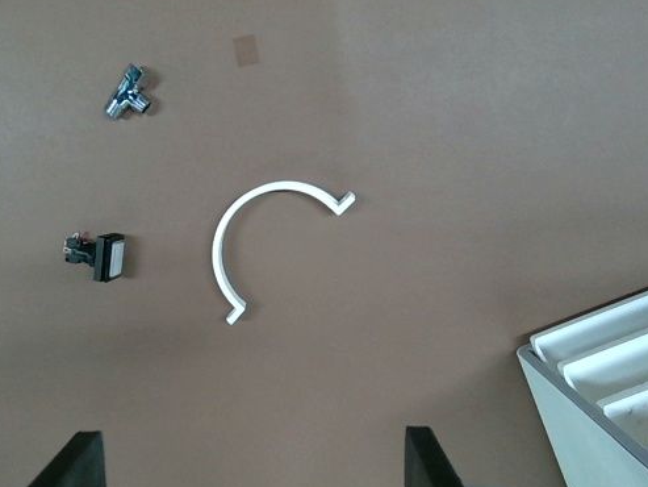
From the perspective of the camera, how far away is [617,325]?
597mm

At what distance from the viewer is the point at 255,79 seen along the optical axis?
1.771ft

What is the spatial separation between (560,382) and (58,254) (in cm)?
55.4

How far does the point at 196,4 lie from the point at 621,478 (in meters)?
0.598

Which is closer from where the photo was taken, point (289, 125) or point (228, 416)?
point (289, 125)

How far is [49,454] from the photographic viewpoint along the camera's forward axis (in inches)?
23.50

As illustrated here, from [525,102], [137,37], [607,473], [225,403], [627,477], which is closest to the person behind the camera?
[627,477]

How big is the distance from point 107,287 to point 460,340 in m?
0.415

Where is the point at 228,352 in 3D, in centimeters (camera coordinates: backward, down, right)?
(-59.1, 12.7, -11.3)

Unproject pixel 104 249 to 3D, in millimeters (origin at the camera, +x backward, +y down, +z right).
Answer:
(-529, 6, -235)

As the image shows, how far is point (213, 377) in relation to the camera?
0.595 metres

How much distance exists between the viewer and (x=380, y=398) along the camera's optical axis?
614mm

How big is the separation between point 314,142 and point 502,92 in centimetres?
20.9

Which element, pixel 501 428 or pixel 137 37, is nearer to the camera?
pixel 137 37

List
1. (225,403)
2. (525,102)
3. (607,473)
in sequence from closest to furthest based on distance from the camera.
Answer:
(607,473) → (525,102) → (225,403)

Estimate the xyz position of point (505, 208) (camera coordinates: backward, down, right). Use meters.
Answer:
(-0.584, -0.039, 0.202)

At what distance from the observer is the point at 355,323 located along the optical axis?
59.5 centimetres

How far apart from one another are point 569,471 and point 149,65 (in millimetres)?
656

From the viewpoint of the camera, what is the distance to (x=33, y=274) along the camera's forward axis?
559 mm

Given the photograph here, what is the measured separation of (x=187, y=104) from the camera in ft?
1.769

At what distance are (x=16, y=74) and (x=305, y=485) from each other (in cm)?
57.9

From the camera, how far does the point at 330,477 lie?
62.8cm

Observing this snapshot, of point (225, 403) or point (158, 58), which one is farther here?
point (225, 403)
